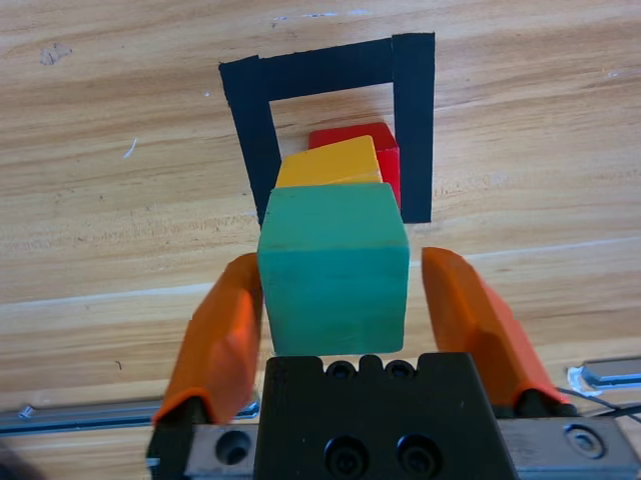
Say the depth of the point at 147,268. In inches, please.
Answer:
10.1in.
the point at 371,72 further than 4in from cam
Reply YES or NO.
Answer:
YES.
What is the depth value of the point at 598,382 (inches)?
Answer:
11.6in.
